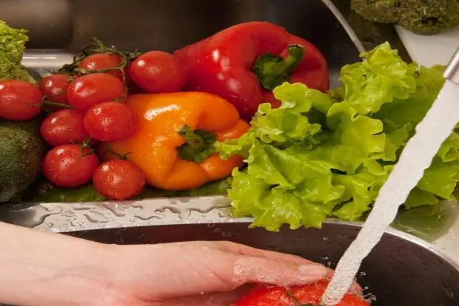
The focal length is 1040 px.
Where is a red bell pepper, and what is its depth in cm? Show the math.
Position in the image: (252, 65)
Endpoints: (183, 65), (325, 63)
Size in pixels = sqrt((325 - 183)^2 + (65 - 63)^2) = 142 px
Actual size ≈ 9.6 cm
Depth = focal length * actual size / size in pixels = 1040 * 9.6 / 142 = 70.3 cm
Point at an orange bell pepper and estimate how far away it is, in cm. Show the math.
Position in the image: (181, 139)
Endpoints: (107, 146), (248, 129)
Size in pixels = sqrt((248 - 107)^2 + (146 - 129)^2) = 142 px
Actual size ≈ 8.9 cm
Depth = focal length * actual size / size in pixels = 1040 * 8.9 / 142 = 65.2 cm
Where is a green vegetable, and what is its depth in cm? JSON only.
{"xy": [358, 144], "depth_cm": 59.3}
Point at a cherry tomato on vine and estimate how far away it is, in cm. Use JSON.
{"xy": [13, 99], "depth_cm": 63.8}
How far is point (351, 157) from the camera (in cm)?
59.4
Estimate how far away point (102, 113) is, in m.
0.630
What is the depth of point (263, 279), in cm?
57.9
